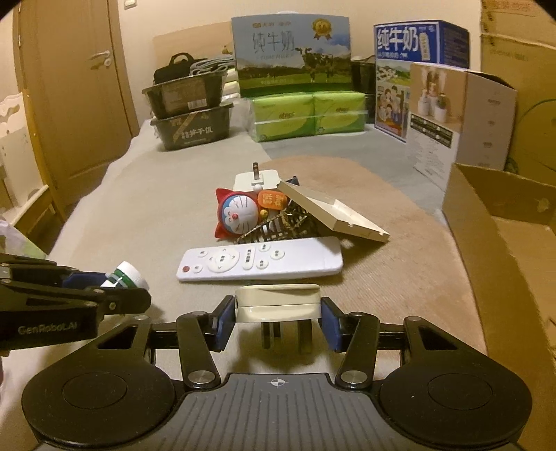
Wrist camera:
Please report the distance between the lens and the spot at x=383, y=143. About 0.49 m.
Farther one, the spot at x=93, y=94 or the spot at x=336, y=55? The spot at x=93, y=94.
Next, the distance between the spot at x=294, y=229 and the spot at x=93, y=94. About 1.84 m.
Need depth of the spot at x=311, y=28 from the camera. About 0.43 m.
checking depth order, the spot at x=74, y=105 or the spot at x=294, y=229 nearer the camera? The spot at x=294, y=229.
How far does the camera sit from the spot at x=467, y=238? About 0.20 m.
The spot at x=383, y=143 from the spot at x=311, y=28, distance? About 0.31 m.
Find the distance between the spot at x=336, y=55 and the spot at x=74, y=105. About 1.75 m.
